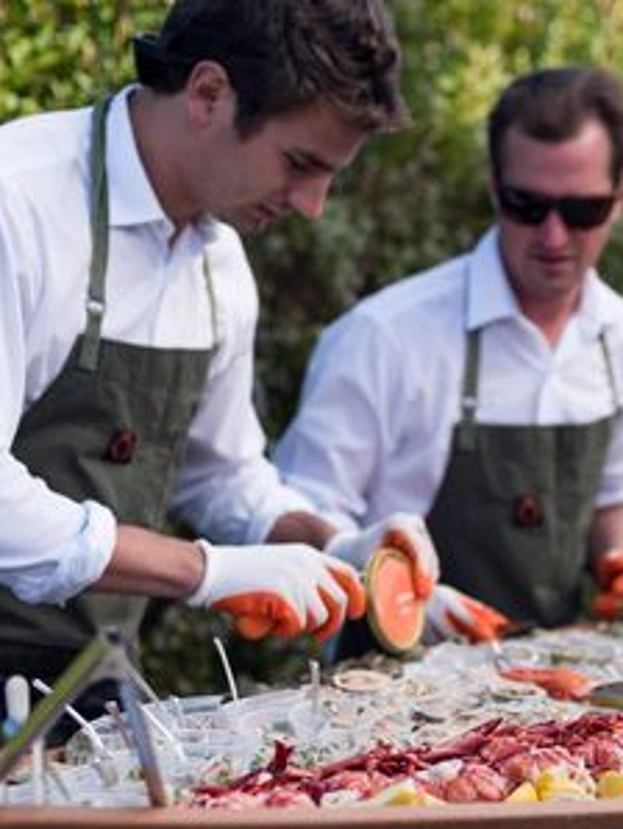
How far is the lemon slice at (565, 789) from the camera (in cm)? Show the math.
Opposite edges: (538, 793), (591, 793)
Actual size ≈ 6.0 cm
Apparent size = 591 - 538 = 53 px
Focal length ≈ 2450 px
Depth = focal length × actual size / apparent size = 2450 × 6.0 / 53 = 277.4 cm
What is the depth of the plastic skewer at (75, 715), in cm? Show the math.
Opposite edges: (35, 678), (106, 753)
Actual size ≈ 12.4 cm
Apparent size = √((106 - 35)² + (753 - 678)²) = 103 px
Depth = focal length × actual size / apparent size = 2450 × 12.4 / 103 = 295.0 cm
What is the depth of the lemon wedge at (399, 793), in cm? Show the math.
Opposite edges: (371, 800), (428, 798)
Actual size ≈ 6.4 cm
Apparent size = √((428 - 371)² + (800 - 798)²) = 57 px
Depth = focal length × actual size / apparent size = 2450 × 6.4 / 57 = 275.1 cm
